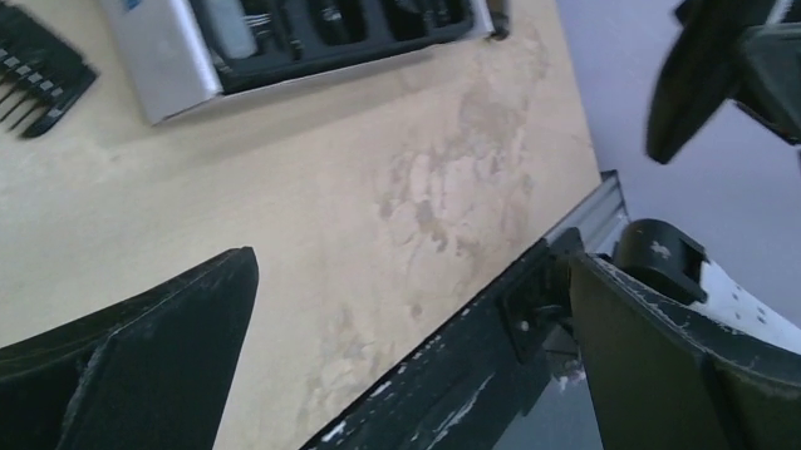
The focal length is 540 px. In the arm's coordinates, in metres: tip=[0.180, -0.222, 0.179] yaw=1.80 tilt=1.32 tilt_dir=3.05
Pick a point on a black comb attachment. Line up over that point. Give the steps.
Black comb attachment: pixel (18, 74)
Where the gripper would land: (131, 298)
Error right in the picture: about -0.065 m
Error up in the picture: about 0.085 m
Picture right, in the arm's axes = (cos(yaw), sin(yaw)) = (cos(1.80), sin(1.80)) = (-0.227, 0.974)
Picture up, in the arm's axes = (-sin(yaw), cos(yaw)) = (-0.974, -0.227)
Move = error right * picture right + error up * picture up = -0.065 * (-0.227, 0.974) + 0.085 * (-0.974, -0.227) = (-0.068, -0.083) m
New position = tip + move = (0.180, -0.222) + (-0.068, -0.083) = (0.112, -0.305) m
Distance to move = sqrt((-0.068)^2 + (-0.083)^2) = 0.107 m
Lined up before moving (within 0.02 m)? 0.107 >= 0.02, so no
